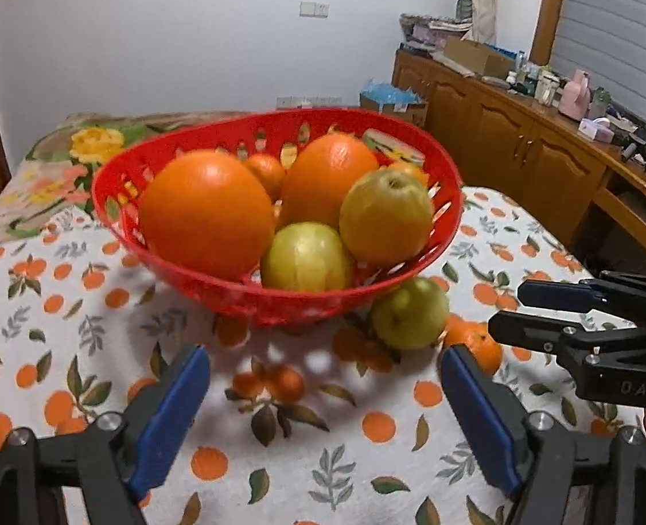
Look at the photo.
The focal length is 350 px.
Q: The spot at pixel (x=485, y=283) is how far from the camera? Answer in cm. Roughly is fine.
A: 30 centimetres
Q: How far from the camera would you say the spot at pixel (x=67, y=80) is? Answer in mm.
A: 1404 millimetres
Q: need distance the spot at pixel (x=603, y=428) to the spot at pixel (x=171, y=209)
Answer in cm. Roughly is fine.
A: 34 centimetres
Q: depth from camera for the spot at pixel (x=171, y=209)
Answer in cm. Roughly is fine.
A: 18 centimetres
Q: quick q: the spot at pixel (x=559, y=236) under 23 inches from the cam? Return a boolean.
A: False
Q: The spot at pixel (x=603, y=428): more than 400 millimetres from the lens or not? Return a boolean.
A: False
